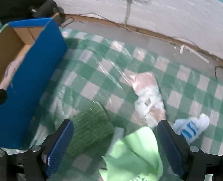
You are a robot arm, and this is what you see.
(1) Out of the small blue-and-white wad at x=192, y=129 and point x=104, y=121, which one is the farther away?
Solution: Point x=104, y=121
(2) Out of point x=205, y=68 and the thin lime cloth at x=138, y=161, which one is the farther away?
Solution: Point x=205, y=68
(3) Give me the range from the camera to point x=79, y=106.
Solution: Approximately 27.8 centimeters
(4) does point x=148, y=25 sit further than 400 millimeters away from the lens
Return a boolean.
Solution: True
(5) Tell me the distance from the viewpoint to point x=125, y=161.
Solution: Approximately 18.7 centimeters
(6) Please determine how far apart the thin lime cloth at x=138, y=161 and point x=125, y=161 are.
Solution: Approximately 2.2 centimeters
